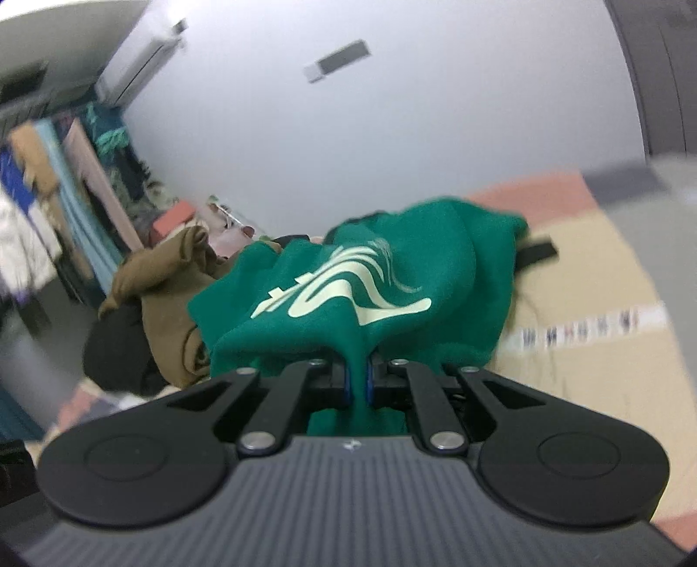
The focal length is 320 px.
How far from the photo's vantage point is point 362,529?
3.7 cm

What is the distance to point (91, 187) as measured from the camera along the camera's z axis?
1235 millimetres

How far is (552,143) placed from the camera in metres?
1.155

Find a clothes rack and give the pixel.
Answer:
(57,210)

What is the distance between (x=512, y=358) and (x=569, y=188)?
1.054 feet

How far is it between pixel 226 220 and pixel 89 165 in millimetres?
921

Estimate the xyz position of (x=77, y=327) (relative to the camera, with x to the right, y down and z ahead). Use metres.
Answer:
(-1.574, 0.320, 1.322)

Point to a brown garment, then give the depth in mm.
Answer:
[170,305], 607 mm

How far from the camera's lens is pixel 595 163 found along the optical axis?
3.657 feet

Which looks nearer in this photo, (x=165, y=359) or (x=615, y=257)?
(x=615, y=257)

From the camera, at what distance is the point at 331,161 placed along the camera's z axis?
1545 millimetres

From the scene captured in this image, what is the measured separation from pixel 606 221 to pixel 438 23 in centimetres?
115.4

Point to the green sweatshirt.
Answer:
(370, 288)

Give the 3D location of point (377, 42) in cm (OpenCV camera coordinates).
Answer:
(10.2, -99.6, 115.3)

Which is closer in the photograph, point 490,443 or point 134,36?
point 490,443

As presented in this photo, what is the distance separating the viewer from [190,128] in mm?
1655

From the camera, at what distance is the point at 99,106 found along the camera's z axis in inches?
56.28

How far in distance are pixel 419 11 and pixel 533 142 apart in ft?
2.484

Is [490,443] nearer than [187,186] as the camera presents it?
Yes

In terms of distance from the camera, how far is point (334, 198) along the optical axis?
1.655m
